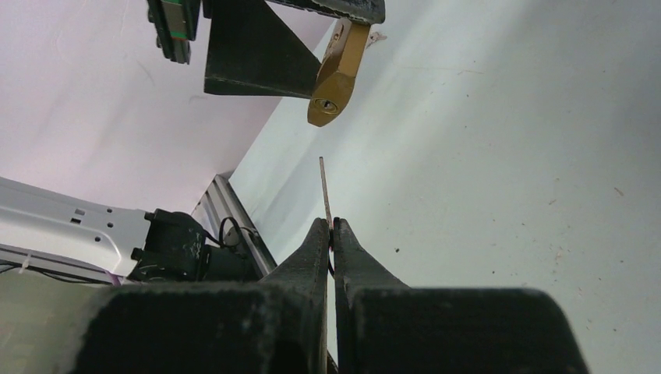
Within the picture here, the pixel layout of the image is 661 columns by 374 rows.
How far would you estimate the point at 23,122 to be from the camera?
534 mm

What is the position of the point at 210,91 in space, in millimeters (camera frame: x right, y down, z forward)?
(-74, -58, 201)

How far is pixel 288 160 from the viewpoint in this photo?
1.740ft

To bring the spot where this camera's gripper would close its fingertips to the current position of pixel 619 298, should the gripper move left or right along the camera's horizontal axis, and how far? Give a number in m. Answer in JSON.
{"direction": "right", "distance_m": 0.166}

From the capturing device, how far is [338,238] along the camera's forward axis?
11.7 centimetres

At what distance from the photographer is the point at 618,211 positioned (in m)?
0.209

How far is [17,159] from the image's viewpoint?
55.0 centimetres

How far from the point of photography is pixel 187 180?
2.288ft

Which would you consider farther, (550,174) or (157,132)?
(157,132)

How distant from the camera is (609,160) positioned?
8.80 inches

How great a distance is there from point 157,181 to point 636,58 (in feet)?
2.358

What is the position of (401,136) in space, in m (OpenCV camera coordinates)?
(0.076, -0.058, 0.375)

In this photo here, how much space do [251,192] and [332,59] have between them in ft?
1.479

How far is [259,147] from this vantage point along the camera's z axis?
2.063 feet

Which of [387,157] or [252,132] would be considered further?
[252,132]

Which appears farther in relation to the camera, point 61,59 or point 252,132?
point 252,132

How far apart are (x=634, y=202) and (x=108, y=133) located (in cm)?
71.5

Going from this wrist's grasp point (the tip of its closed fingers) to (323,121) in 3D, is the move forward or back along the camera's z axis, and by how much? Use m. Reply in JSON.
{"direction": "forward", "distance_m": 0.044}

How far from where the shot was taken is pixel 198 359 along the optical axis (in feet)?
0.101

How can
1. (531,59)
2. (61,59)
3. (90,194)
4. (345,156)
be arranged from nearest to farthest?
(531,59) → (345,156) → (61,59) → (90,194)

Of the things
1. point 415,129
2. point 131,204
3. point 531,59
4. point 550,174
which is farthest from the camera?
point 131,204

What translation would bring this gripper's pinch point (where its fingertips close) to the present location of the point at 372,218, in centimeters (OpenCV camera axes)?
(4.2, 1.4, 20.3)

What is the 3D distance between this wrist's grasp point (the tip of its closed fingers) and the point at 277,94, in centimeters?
9.6

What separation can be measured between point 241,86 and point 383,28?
1.229ft

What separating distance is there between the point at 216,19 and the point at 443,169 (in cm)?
22.6

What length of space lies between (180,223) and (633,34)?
0.460 m

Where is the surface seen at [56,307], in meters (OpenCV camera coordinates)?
(-1.307, 0.562, 1.567)
